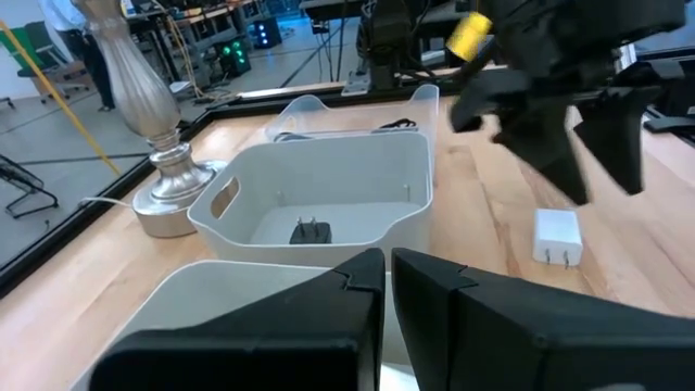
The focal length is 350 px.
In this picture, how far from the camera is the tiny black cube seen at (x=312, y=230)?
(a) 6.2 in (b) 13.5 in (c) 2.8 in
(b)
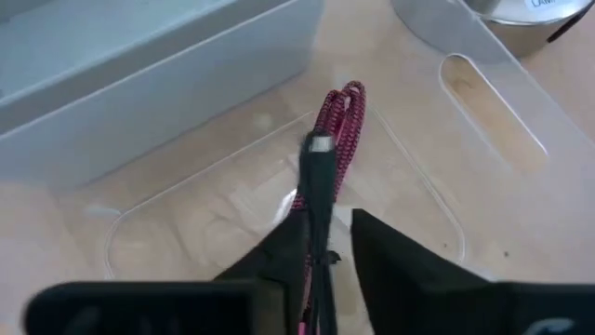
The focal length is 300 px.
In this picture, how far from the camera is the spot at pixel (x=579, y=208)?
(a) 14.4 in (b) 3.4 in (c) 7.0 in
(c)
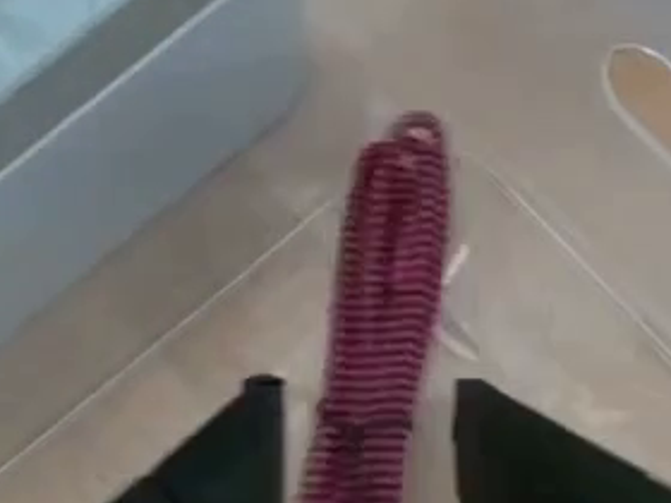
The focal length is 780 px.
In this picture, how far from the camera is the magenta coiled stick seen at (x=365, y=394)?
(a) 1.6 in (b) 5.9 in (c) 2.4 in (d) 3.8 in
(b)
